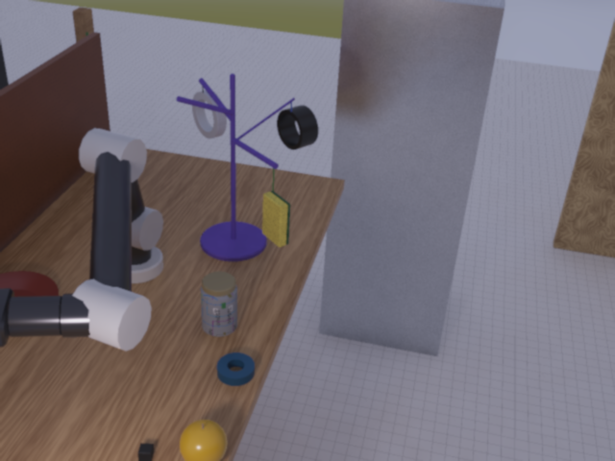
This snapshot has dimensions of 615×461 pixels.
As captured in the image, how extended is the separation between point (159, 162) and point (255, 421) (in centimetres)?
87.1

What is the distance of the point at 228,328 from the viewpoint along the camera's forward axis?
146.6 centimetres

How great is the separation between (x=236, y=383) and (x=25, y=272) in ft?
1.843

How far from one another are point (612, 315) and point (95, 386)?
219.9 cm

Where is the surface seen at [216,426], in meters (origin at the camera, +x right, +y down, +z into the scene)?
(-0.147, 0.319, 1.196)

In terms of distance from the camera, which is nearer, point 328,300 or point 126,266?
point 126,266

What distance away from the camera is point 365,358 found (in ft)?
8.538

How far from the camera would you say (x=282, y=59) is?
5119mm

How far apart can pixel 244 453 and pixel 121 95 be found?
111.60 inches

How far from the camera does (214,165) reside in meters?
2.084

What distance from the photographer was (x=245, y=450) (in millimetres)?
2233

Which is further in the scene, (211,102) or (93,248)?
(211,102)

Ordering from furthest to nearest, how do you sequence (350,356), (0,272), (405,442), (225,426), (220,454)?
(350,356) > (405,442) > (0,272) > (225,426) > (220,454)

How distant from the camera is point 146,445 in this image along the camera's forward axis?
1212mm

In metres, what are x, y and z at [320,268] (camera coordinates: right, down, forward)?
(0.054, 0.157, 3.048)

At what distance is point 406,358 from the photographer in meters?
2.613

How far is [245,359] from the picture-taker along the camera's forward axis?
1398mm
